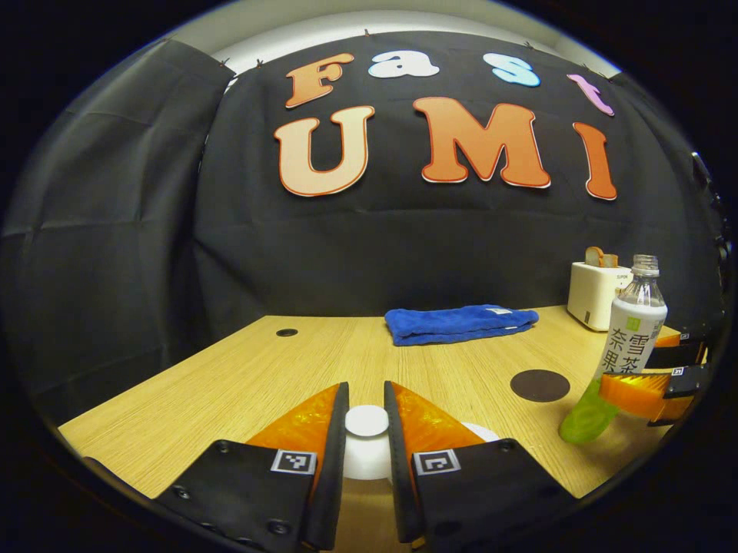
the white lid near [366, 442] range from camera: 9 centimeters
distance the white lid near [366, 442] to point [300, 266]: 65 centimeters
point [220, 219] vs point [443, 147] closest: Point [443, 147]
